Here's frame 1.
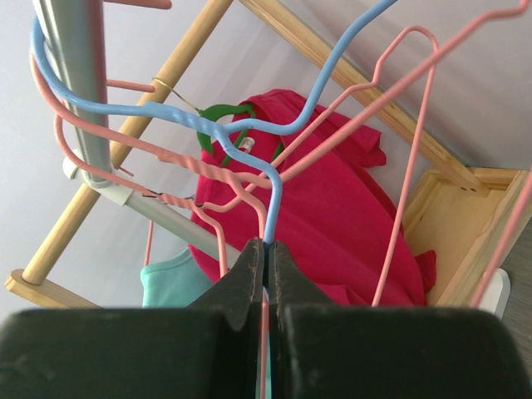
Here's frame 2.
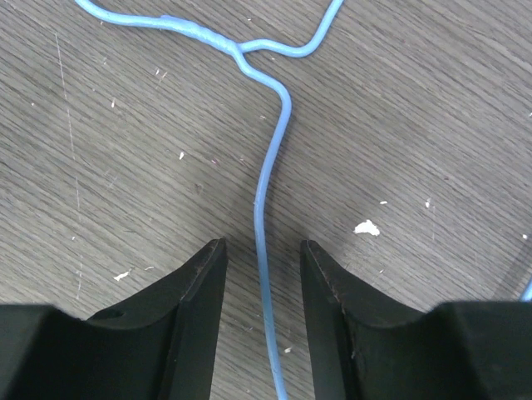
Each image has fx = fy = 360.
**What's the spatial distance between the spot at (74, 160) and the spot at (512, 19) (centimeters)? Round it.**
19 centimetres

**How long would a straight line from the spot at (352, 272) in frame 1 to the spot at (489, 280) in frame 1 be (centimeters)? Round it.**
21 centimetres

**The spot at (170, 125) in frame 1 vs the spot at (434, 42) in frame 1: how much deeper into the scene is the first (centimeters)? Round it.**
19 centimetres

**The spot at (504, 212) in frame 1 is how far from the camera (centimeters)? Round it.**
53 centimetres

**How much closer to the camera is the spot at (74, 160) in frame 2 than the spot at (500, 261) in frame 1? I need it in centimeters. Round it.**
38 centimetres

